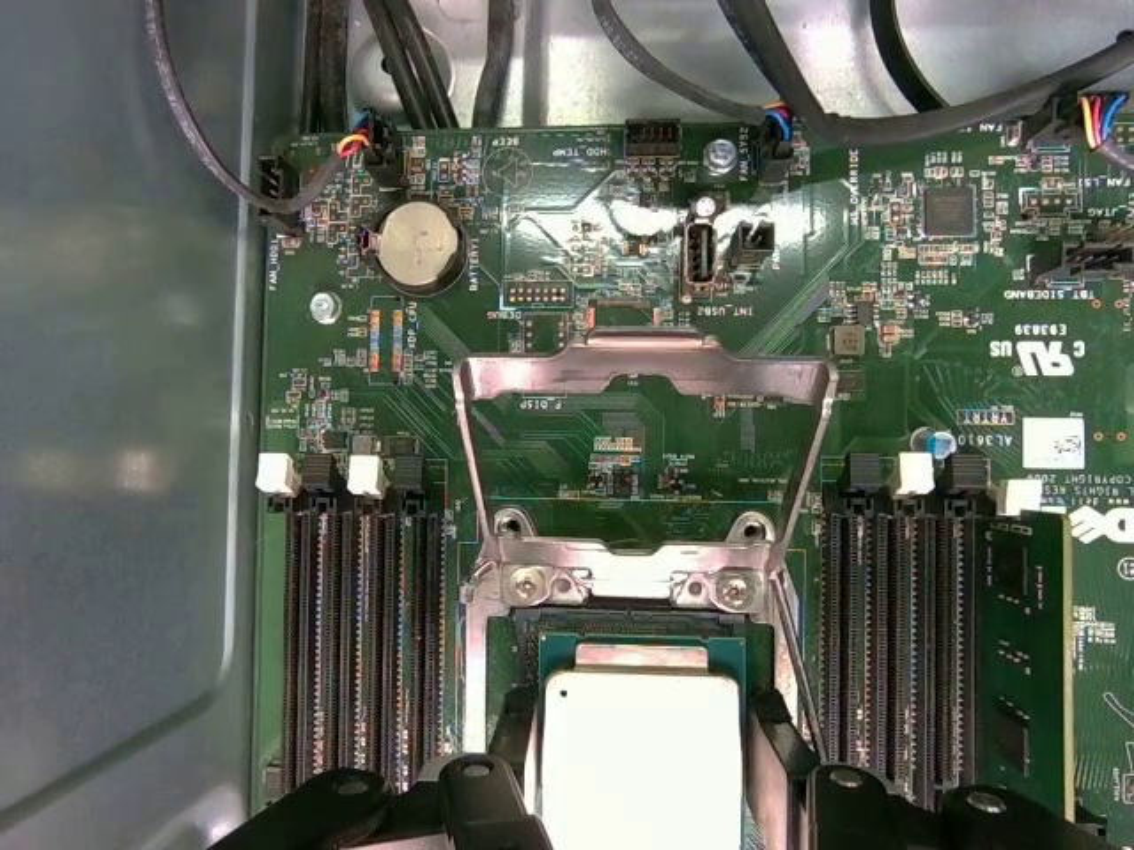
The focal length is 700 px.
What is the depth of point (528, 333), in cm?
16.6
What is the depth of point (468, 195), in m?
0.169
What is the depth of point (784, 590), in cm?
15.7
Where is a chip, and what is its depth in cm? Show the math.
Position in the image: (947, 204)
Endpoints: (924, 211), (975, 211)
Apparent size = 975 − 924 = 51 px
Actual size ≈ 1.1 cm
Depth = focal length × actual size / apparent size = 700 × 1.1 / 51 = 15.1 cm
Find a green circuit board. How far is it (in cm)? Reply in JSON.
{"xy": [911, 248], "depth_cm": 15.9}
